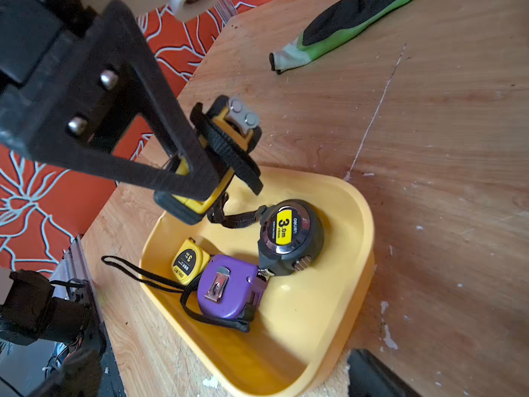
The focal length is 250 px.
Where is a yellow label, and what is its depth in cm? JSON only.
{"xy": [284, 231], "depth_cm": 23.4}
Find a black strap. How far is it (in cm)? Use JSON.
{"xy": [241, 325], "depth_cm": 23.2}
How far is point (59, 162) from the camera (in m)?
0.100
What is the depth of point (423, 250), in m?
0.195
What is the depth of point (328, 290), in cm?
22.4
